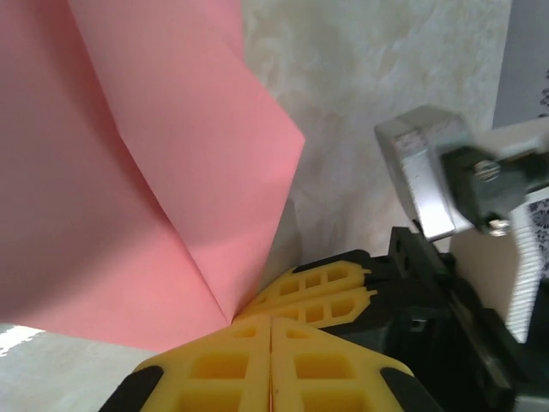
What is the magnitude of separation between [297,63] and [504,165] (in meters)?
0.097

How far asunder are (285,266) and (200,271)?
0.055 metres

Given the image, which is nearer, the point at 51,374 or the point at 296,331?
the point at 296,331

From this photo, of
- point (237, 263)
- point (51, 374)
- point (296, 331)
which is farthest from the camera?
point (237, 263)

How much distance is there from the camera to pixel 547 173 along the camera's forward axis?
0.291ft

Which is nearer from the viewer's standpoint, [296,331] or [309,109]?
[296,331]

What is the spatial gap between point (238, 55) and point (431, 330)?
12.0 cm

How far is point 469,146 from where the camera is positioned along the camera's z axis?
9.4 centimetres

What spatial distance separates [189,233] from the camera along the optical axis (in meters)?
0.127

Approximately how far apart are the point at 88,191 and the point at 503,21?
0.478m

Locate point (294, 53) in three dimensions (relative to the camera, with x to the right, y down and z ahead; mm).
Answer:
(11, -69, 149)

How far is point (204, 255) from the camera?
134 mm

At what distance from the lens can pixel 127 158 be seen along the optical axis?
10.5cm

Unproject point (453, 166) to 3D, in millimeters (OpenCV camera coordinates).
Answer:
(52, -12, 94)

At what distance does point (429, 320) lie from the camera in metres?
0.111

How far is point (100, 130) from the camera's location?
0.319ft

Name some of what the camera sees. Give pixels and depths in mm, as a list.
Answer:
- paper (146, 172): 110 mm

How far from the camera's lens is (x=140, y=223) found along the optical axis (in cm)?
11.2
